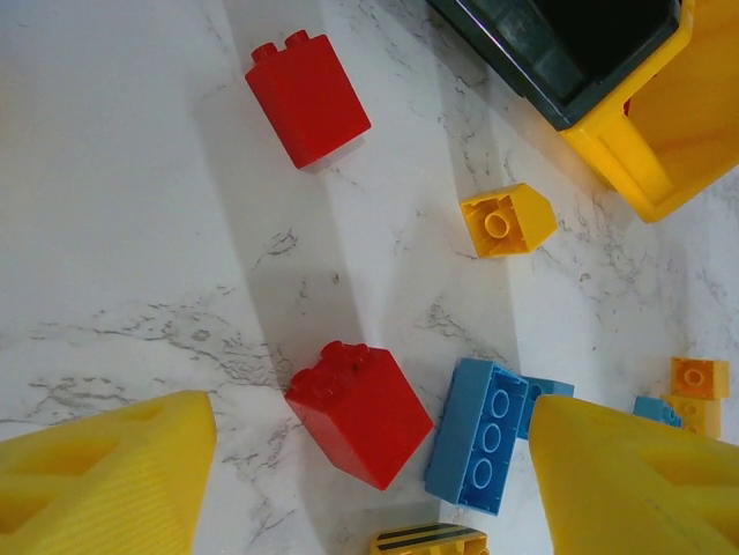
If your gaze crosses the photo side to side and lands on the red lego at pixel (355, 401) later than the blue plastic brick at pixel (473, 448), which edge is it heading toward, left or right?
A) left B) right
A
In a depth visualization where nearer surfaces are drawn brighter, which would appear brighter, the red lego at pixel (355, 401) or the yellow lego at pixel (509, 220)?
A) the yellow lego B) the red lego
B
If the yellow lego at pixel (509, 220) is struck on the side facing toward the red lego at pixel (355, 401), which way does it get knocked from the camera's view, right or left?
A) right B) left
A
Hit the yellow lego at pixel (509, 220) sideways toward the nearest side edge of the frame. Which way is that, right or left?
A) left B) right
B
